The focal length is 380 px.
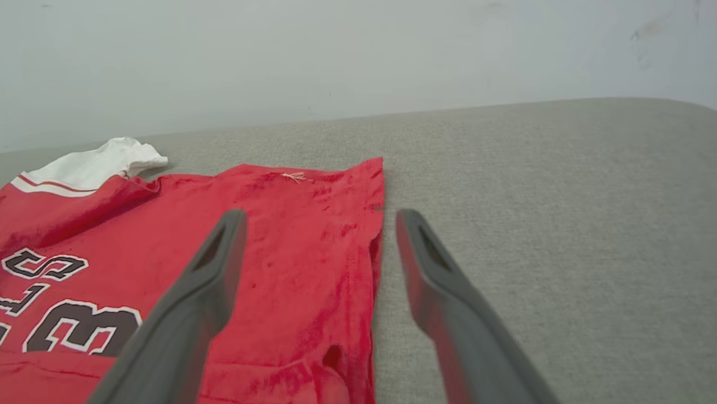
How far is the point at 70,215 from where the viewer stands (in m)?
0.287

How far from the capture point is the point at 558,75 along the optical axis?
0.559 m

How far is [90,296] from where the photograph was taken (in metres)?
0.239

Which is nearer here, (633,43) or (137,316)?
(137,316)

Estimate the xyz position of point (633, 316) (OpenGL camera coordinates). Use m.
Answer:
(0.143, -0.060, -0.210)

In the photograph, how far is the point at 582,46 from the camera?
0.534 meters

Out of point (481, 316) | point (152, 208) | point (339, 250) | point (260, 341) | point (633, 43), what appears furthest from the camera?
point (633, 43)

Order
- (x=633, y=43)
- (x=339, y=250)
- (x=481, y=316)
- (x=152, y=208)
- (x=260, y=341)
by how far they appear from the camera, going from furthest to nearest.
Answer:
(x=633, y=43), (x=152, y=208), (x=339, y=250), (x=260, y=341), (x=481, y=316)

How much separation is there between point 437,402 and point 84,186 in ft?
1.183

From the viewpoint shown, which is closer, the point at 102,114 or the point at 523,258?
the point at 523,258

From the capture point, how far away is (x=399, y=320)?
21.4cm

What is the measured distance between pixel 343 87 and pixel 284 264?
0.401 meters

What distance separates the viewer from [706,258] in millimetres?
237

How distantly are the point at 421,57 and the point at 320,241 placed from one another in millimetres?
392

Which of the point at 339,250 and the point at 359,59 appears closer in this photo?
the point at 339,250

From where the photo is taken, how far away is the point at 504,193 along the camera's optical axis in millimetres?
293

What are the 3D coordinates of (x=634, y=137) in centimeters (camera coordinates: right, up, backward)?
(23.8, 5.6, -34.7)

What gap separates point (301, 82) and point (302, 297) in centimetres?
43.2

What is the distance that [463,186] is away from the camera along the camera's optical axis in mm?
303

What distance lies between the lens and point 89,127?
2.114 ft

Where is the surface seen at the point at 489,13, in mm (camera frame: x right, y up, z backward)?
(171, 248, -514)

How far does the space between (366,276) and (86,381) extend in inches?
6.48

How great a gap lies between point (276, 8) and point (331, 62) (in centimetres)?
10.6
